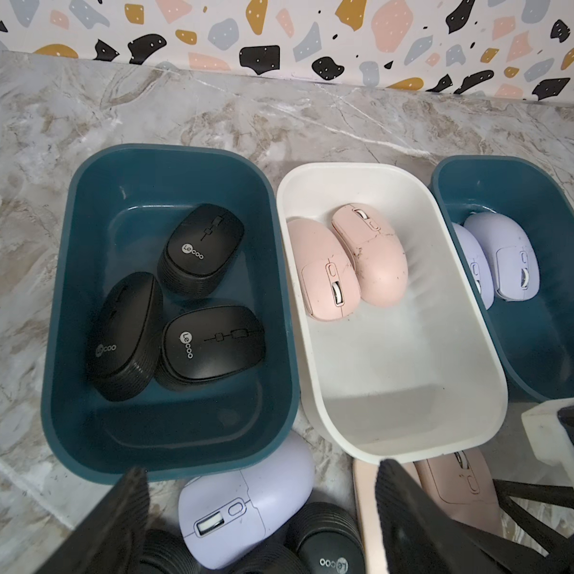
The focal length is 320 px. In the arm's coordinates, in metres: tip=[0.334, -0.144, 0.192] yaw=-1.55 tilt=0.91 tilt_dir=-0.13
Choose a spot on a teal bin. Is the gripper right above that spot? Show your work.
Teal bin: at (212, 429)
Going straight down, the gripper lands at: (222, 468)
Offset right in the picture ~ -0.003 m
Offset up in the picture ~ 0.025 m
Picture right, in the arm's axes = (cos(yaw), sin(yaw)) = (cos(-1.55), sin(-1.55)) = (0.021, -1.000)
Picture up, in the arm's axes = (-sin(yaw), cos(yaw)) = (1.000, 0.021)
Move = offset right * picture right + offset up * picture up = -0.003 * (0.021, -1.000) + 0.025 * (1.000, 0.021) = (0.025, 0.004) m
New position = tip + move = (0.334, -0.144) + (0.025, 0.004) = (0.359, -0.140) m
Distance to move = sqrt(0.025**2 + 0.004**2) = 0.025 m
Lined up (within 0.02 m)? 0.025 >= 0.02, so no
